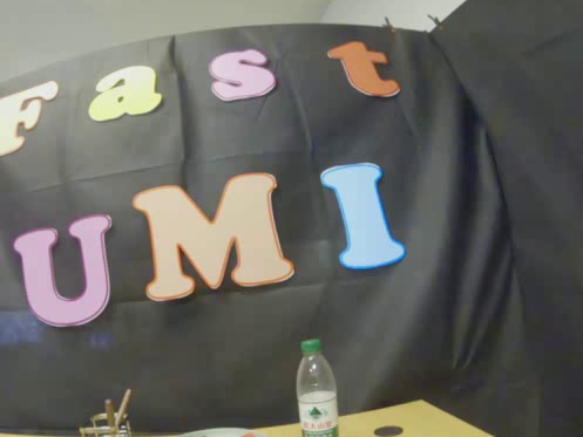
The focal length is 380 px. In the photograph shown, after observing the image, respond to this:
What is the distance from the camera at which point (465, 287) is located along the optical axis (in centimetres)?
96.2

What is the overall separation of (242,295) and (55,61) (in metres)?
1.26

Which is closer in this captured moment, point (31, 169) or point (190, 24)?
point (31, 169)

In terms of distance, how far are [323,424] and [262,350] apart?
0.39m

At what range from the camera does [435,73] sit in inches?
47.63

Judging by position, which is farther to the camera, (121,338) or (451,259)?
(451,259)

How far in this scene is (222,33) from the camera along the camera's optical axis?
1.26 metres

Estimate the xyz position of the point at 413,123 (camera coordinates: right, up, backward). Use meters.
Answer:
(0.394, 0.364, -1.167)

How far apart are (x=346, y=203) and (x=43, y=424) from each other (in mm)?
1088

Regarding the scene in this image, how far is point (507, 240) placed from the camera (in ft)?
3.32

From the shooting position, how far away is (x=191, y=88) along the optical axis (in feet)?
3.77

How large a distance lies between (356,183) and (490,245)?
0.43m

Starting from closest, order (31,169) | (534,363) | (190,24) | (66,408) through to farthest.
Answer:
(66,408)
(534,363)
(31,169)
(190,24)

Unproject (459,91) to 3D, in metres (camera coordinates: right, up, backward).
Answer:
(0.584, 0.529, -1.173)

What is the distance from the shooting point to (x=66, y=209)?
3.183 feet

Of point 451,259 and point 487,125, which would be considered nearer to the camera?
point 451,259

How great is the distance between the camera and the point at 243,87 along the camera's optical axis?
1164mm

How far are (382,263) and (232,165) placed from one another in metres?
0.50

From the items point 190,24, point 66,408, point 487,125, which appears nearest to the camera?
point 66,408

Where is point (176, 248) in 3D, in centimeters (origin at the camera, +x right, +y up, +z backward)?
(-29.1, -8.4, -94.9)

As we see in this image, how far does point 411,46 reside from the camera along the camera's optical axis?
1.27 meters

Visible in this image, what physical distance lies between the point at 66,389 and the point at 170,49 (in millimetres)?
1305

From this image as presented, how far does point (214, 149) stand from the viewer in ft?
3.51
